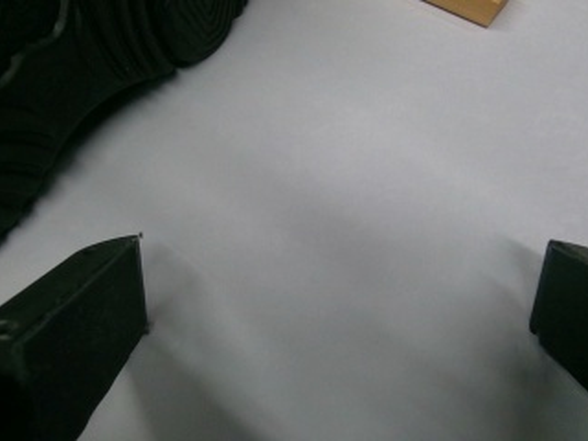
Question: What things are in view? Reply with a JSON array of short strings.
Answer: ["dark ribbed object", "light brown block-like piece", "two gripper jaws", "flat surface"]

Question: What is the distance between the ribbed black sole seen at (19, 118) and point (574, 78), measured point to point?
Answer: 172 millimetres

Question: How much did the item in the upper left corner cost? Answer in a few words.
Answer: Can't tell from the photo

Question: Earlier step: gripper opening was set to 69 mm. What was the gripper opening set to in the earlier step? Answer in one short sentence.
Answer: The gripper opening was set to 69 mm.

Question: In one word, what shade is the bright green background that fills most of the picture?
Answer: Grey

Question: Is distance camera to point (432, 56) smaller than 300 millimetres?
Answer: Yes

